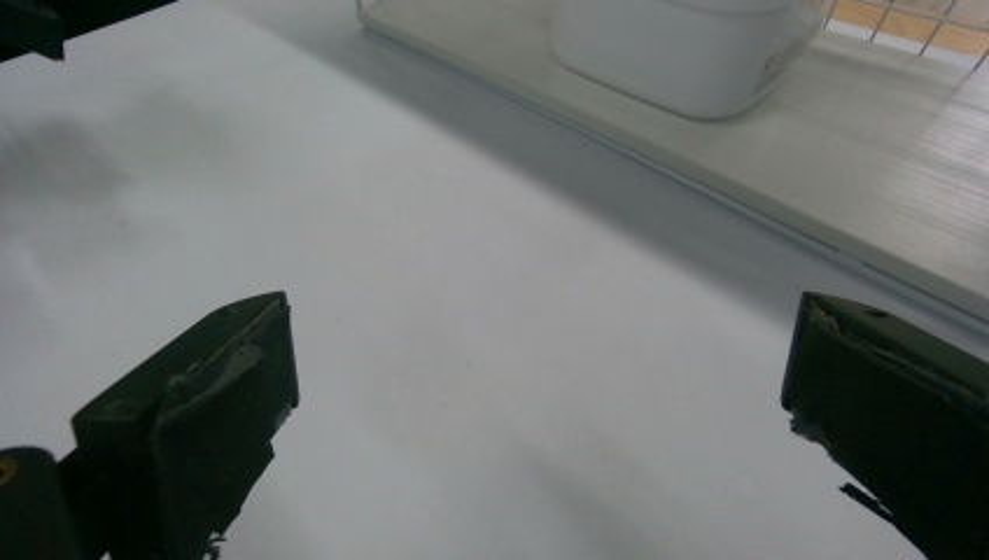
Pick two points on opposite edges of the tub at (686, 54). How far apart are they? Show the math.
Real size ≈ 11.3 cm
Edge pixels: (560, 60), (791, 60)
Apparent size = 791 − 560 = 231 px
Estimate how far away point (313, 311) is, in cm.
21.2
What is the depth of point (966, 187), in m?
0.207
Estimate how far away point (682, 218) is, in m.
0.230
